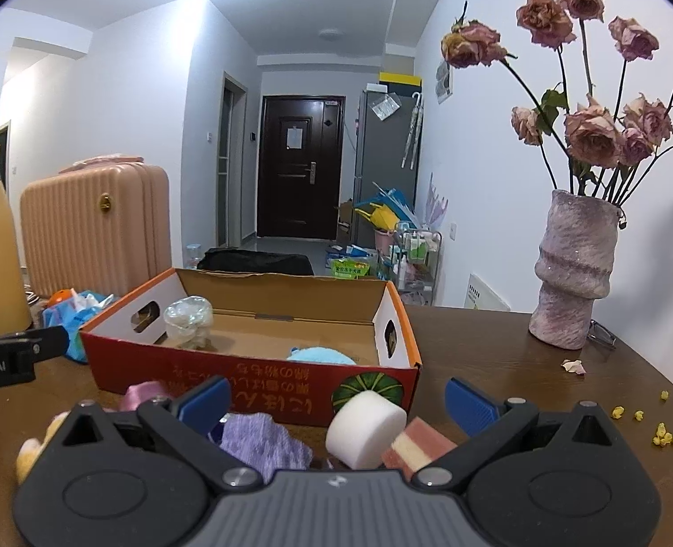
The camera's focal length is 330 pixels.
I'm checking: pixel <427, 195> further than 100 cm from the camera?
yes
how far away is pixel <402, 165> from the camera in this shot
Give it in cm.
284.3 cm
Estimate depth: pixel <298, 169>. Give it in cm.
453.2 cm
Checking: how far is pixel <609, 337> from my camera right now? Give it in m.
0.431 m
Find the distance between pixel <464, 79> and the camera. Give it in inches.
60.0 in
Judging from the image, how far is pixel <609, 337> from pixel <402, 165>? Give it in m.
2.645 m
